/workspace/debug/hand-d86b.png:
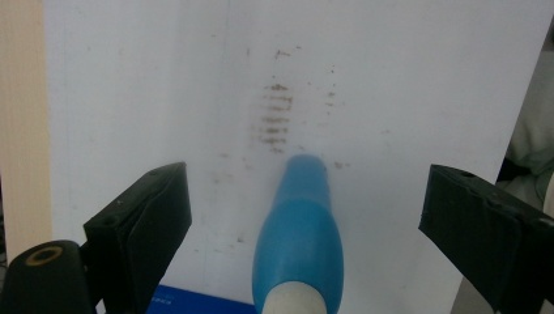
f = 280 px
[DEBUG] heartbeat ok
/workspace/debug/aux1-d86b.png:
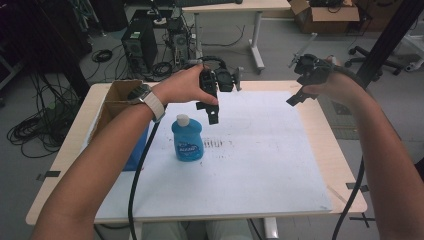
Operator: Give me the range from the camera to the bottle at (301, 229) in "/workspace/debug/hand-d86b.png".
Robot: 15.5 cm
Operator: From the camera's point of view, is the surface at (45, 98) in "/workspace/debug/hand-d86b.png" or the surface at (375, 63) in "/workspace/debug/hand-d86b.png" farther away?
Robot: the surface at (45, 98) in "/workspace/debug/hand-d86b.png"
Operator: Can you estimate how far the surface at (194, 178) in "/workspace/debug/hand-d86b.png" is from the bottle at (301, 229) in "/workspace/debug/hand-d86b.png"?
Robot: 20.3 cm
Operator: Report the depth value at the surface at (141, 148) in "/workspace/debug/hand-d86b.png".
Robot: 32.5 cm
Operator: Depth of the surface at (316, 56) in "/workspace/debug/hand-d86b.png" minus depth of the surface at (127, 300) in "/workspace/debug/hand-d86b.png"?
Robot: 21.8 cm
